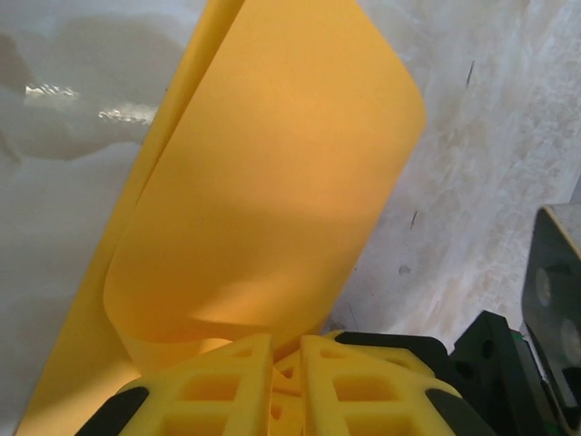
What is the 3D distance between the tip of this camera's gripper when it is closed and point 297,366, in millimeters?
22

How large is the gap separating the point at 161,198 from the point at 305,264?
0.059m

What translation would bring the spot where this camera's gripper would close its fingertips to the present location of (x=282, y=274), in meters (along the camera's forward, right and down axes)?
(0.025, -0.001, -0.016)

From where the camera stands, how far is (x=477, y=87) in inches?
6.97

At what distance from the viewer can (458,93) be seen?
16.6 centimetres

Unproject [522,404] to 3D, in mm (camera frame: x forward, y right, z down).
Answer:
(94, 63, 49)

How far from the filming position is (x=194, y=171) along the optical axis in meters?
0.087

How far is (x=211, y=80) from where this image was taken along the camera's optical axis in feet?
0.270

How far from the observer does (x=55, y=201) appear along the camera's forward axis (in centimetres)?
6.9

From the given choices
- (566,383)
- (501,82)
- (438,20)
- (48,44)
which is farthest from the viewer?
(501,82)

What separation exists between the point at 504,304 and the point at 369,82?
1.240ft

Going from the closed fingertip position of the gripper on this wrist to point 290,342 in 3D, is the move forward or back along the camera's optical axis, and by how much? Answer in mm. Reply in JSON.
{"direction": "forward", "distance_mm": 37}

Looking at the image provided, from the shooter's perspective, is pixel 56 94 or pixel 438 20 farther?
pixel 438 20

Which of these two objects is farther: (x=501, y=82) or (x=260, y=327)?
(x=501, y=82)

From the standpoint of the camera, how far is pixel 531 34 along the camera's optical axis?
20.4 centimetres

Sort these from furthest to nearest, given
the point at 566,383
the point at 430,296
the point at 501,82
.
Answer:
the point at 430,296 > the point at 501,82 > the point at 566,383

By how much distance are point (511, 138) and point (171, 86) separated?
240mm

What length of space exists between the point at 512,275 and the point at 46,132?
0.427m

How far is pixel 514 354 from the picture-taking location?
0.346ft

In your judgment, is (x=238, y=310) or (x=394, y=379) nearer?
(x=394, y=379)

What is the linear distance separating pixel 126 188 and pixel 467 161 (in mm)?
184

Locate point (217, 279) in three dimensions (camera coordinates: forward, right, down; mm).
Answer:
(102, -19, 17)

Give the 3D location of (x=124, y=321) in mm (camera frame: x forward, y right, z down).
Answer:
(86, -39, 24)

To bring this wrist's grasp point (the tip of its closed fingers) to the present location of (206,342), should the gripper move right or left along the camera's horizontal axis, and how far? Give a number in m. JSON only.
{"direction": "left", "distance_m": 0.024}

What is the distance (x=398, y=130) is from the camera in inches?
5.51

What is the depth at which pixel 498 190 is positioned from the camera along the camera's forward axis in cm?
25.1

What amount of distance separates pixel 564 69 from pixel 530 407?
282 millimetres
